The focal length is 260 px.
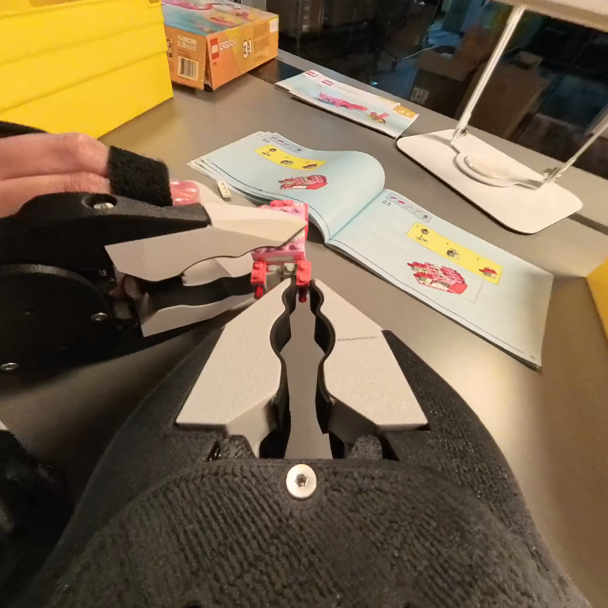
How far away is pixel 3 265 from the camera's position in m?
0.083

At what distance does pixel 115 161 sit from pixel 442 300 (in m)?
0.235

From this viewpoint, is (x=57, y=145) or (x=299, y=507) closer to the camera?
(x=299, y=507)

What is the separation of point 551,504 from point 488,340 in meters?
0.104

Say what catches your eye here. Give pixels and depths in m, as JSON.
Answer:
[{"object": "pink brick model", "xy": [290, 250], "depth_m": 0.150}, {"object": "orange box", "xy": [227, 49], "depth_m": 0.393}, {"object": "counter", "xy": [488, 386], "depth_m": 0.181}, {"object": "grey table", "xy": [493, 411], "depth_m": 0.171}, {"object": "open instruction booklet", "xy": [378, 227], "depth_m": 0.261}]

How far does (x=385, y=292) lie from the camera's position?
21.8cm

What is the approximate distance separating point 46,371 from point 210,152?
27.4cm

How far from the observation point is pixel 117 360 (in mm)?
160

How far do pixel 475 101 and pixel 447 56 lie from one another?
2738 millimetres

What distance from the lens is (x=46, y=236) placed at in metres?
0.084

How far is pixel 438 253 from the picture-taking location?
0.253m

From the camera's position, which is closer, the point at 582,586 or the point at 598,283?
the point at 582,586

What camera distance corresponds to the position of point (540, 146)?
7.544 ft

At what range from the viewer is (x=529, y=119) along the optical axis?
88.13 inches

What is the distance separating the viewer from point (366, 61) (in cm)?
310.2

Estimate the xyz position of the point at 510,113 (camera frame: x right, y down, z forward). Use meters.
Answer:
(1.629, -1.504, 2.011)

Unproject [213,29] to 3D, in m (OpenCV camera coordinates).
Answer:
(-0.131, -0.398, 0.371)

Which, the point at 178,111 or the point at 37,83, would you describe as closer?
the point at 37,83
